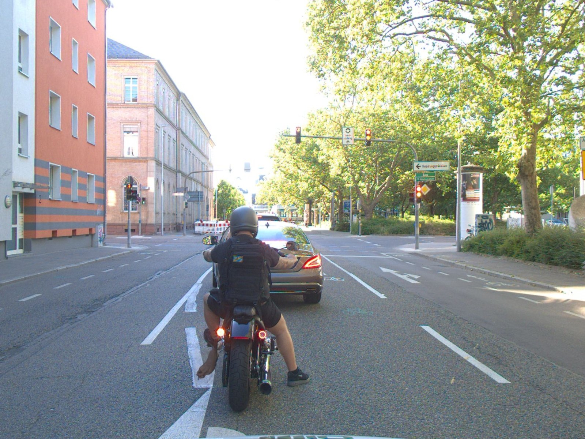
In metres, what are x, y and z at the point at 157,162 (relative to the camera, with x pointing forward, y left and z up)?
(48.99, 11.30, 4.54)

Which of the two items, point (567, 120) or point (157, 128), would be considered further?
point (157, 128)

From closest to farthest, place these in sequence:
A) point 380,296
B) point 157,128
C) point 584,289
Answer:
1. point 380,296
2. point 584,289
3. point 157,128

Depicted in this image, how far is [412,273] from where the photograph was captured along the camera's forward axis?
1722cm

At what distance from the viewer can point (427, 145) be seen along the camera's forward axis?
50.4 m

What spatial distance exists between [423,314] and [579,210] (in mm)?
11519

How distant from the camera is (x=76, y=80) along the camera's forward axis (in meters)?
26.0

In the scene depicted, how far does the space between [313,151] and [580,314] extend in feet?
200

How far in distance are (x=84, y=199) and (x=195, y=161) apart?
47310 mm

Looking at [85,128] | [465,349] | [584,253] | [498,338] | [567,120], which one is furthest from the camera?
[85,128]

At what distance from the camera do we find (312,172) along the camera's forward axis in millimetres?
70519

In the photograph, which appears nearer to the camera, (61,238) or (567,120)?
(567,120)

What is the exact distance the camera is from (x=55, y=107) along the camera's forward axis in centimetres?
2412

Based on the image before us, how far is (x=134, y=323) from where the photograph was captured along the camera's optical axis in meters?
8.73

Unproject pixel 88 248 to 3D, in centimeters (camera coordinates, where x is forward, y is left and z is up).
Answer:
(2747, 957, -130)

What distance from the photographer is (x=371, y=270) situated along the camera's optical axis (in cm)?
1797

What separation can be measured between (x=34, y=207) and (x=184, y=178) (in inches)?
1663

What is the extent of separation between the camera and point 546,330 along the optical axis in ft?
27.8

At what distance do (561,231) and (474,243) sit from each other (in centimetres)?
750

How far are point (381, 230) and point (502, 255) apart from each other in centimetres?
3155

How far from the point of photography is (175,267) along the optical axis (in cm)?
1839

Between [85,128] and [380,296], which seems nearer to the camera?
[380,296]

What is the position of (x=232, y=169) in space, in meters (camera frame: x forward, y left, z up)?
(51.76, 5.28, 4.17)
